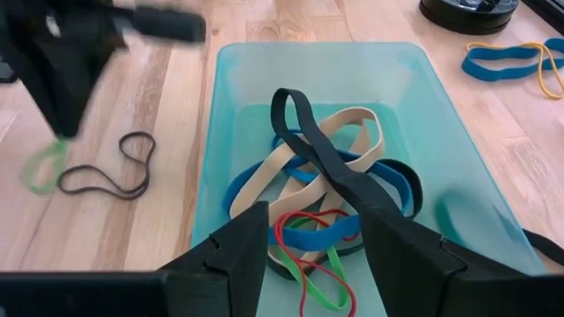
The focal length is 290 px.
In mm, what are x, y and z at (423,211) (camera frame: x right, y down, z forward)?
(116, 43, 238)

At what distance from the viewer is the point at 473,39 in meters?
0.40

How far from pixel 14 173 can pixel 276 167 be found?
23.1 cm

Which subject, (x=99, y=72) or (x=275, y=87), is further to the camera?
(x=275, y=87)

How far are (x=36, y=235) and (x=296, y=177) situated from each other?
0.20 m

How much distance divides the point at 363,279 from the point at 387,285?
0.443 ft

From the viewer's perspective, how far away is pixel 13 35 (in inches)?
6.67

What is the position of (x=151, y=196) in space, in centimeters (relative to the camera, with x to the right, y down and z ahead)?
(-10.9, 3.1, 24.6)

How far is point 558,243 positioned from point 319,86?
23.8 cm

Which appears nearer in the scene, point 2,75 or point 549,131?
point 549,131

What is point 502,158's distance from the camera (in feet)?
0.90

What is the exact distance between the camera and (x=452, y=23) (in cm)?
40.1

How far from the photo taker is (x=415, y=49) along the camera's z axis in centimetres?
26.1

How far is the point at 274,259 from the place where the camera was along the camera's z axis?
7.81 inches

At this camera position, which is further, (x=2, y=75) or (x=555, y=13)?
(x=555, y=13)

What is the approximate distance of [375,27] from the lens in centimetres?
40.9

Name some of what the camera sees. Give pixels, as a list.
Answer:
- green band (39, 167)
- black band (329, 160)

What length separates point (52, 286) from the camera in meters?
0.04
